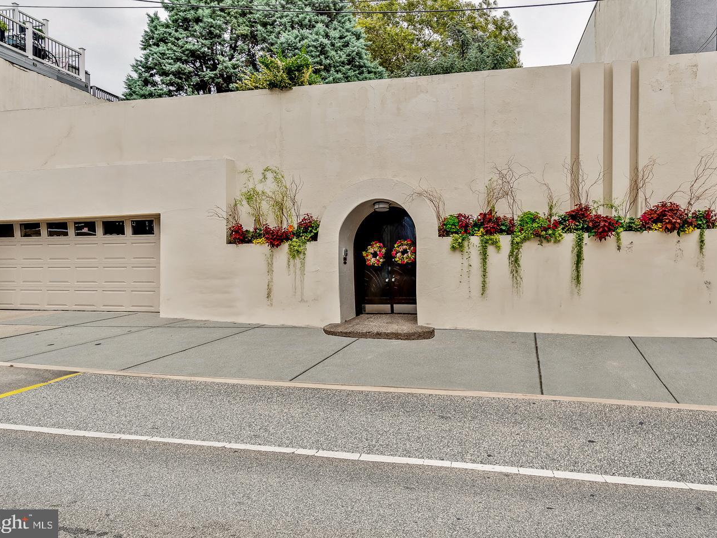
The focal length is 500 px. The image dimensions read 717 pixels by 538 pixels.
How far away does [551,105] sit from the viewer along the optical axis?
9.76 metres

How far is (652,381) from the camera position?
6093 mm

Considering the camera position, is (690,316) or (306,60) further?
(306,60)

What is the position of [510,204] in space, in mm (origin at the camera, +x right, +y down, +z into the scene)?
(3074, -1296, 9946)

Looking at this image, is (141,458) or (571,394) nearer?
(141,458)

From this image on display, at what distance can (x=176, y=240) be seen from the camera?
1134 cm

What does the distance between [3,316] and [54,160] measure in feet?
13.0

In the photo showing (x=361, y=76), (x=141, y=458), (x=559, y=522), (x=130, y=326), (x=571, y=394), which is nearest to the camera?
(x=559, y=522)

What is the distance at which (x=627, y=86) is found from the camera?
31.3 feet

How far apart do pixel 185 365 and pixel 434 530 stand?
5128 mm

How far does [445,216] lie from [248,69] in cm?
1427

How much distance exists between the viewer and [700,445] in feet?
13.9

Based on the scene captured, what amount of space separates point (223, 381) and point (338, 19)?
18224 mm

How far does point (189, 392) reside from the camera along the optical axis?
19.5 feet

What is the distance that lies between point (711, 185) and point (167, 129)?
37.9 feet

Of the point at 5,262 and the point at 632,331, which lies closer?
the point at 632,331

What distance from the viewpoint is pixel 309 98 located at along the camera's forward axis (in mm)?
11048

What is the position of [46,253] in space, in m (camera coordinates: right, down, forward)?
(-7.94, -0.41, 12.92)

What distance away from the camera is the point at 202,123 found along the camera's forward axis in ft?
38.2

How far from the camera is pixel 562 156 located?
9.77 metres

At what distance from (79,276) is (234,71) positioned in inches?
483

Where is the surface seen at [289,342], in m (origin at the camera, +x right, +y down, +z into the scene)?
(-1.21, 1.28, 8.75)

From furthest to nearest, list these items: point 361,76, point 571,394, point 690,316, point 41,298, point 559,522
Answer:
point 361,76 > point 41,298 > point 690,316 > point 571,394 > point 559,522
